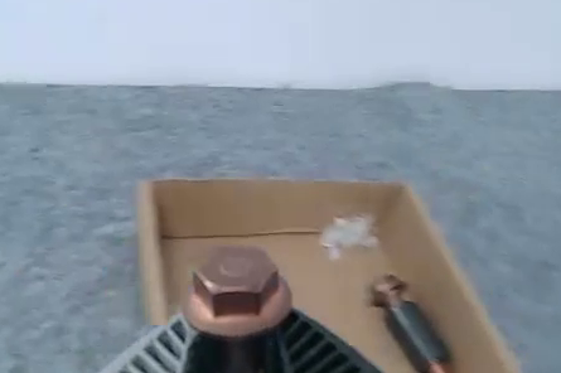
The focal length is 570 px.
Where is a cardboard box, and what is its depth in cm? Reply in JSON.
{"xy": [185, 216], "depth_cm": 30.4}
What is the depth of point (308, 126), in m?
0.423
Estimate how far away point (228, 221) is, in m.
0.315
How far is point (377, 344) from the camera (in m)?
0.294
